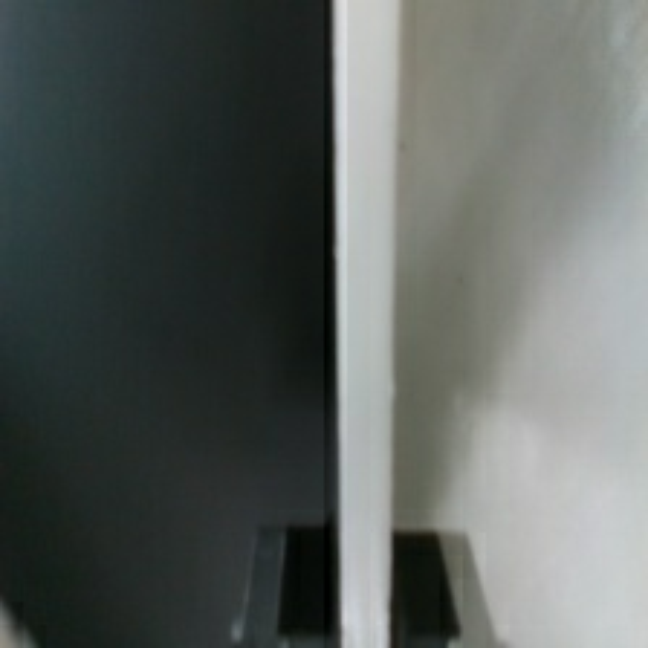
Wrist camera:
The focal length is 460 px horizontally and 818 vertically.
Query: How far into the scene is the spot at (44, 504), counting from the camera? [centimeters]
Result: 10.7 centimeters.
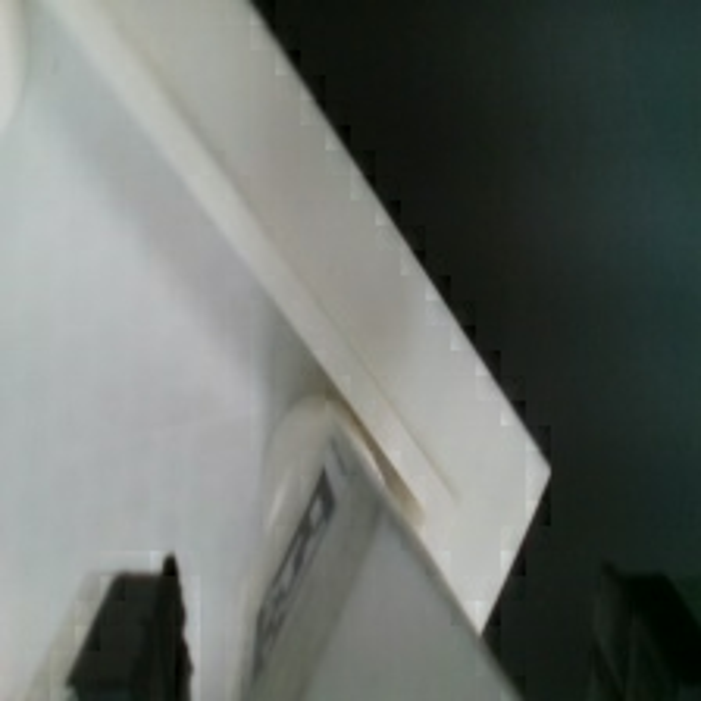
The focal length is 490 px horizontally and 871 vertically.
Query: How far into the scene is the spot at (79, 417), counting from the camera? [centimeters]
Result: 13.6 centimeters.
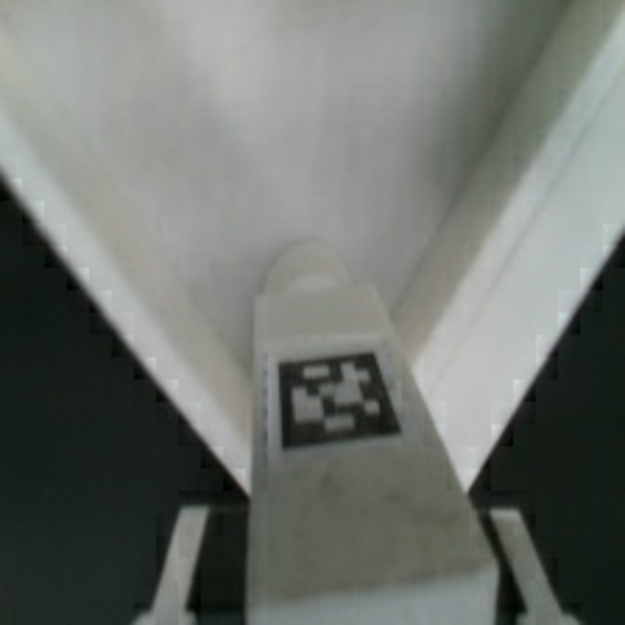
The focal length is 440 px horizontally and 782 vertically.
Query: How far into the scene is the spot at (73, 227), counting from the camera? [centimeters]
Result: 10.5 centimeters.
